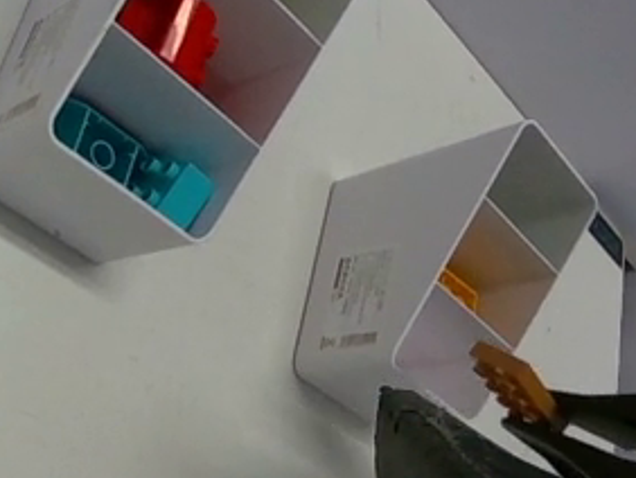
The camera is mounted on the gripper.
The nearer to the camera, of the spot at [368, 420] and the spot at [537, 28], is the spot at [368, 420].
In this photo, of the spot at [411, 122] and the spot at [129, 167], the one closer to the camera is the spot at [129, 167].
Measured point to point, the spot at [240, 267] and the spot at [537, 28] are 37.2 cm apart.
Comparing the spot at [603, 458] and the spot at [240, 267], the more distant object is the spot at [240, 267].
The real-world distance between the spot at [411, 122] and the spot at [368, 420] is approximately 23.6 cm.
